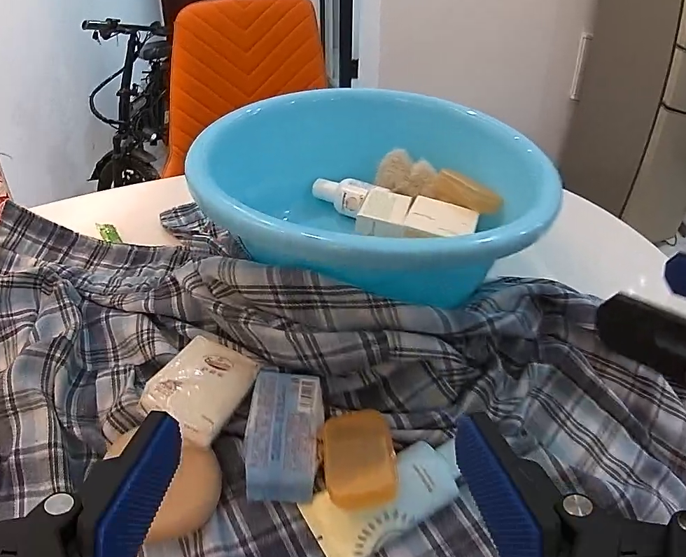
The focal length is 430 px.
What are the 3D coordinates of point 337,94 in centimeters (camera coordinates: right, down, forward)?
(-0.5, -20.3, 44.3)

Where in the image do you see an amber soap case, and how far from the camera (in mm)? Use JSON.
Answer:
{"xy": [359, 459], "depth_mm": 232}

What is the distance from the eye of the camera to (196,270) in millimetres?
327

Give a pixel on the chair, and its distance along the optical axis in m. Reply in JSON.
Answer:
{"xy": [246, 53], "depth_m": 0.936}

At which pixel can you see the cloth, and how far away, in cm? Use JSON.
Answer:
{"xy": [4, 347], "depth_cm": 27.8}

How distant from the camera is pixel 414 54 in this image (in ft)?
4.80

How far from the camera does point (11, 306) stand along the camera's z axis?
1.004ft

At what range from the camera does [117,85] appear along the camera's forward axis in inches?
61.58

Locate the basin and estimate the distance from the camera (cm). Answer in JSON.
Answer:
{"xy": [291, 158], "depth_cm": 44.2}

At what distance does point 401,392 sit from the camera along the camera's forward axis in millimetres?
285

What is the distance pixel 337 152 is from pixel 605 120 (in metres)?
1.63

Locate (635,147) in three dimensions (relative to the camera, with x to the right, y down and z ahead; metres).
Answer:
(1.173, -0.537, 1.377)

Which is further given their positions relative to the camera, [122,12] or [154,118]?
[122,12]

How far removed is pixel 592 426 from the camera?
0.28m

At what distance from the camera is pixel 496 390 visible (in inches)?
11.46

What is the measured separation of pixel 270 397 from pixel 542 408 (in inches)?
7.96

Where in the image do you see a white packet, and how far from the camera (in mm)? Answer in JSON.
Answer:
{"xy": [200, 389], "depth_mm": 254}

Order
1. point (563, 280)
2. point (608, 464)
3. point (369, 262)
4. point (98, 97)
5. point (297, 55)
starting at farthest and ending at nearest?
point (98, 97) > point (297, 55) > point (563, 280) > point (608, 464) > point (369, 262)

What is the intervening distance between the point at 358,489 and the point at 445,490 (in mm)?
56

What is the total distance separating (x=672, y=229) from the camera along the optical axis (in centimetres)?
163.8

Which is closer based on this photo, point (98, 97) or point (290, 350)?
point (290, 350)

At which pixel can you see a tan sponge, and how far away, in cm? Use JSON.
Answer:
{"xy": [470, 189], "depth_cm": 37.3}

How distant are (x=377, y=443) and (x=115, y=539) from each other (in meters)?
0.19
